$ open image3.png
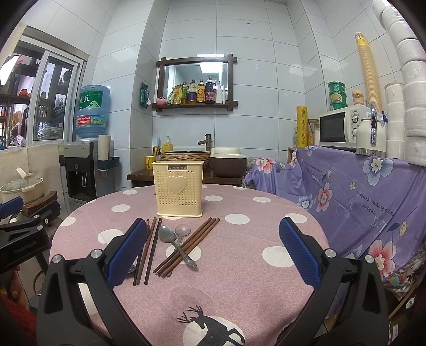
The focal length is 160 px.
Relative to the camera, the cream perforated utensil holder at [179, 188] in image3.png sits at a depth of 44cm.
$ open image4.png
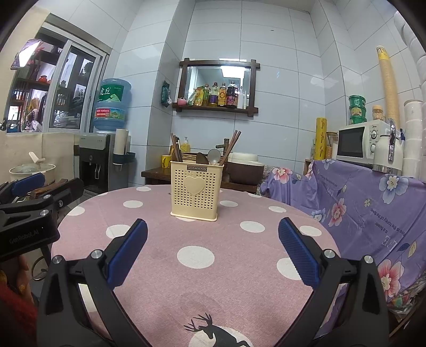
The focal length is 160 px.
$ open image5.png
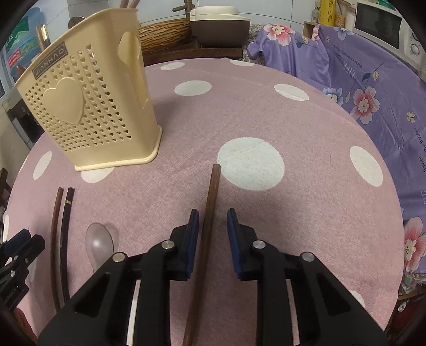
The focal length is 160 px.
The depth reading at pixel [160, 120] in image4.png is 126cm.
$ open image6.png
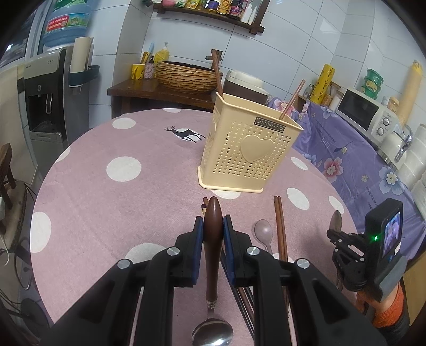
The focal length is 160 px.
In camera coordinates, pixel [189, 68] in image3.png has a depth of 136cm.
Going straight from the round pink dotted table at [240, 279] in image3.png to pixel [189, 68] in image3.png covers 167cm.
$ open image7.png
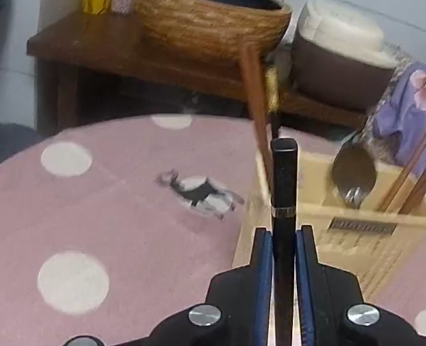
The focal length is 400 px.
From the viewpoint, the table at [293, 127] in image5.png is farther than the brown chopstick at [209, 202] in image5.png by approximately 6cm.
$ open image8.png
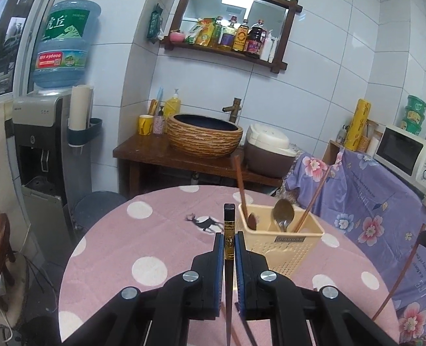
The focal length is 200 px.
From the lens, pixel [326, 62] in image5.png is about 49cm away.
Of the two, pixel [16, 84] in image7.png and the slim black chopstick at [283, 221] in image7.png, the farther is pixel [16, 84] in image7.png.
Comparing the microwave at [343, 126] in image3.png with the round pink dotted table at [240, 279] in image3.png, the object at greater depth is the microwave.
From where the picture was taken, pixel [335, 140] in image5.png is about 18cm away.
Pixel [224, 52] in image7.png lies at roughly 85cm from the camera.
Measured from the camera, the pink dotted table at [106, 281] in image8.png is 28cm away.
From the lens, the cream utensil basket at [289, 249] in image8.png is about 28cm away.
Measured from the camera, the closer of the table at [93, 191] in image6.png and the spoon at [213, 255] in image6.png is the spoon.
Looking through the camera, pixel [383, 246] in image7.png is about 28cm away.
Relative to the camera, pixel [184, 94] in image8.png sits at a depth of 117cm.
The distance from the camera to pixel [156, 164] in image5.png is 17cm.
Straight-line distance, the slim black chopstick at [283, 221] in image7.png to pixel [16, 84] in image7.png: 100cm.
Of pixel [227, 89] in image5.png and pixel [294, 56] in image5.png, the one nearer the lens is pixel [227, 89] in image5.png.
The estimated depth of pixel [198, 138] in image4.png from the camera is 148cm.
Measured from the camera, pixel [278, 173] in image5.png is 15cm away.
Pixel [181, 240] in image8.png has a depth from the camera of 43cm.
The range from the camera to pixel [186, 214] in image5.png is 13cm.
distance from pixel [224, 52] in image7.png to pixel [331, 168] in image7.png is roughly 60cm
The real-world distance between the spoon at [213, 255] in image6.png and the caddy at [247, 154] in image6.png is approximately 18cm.
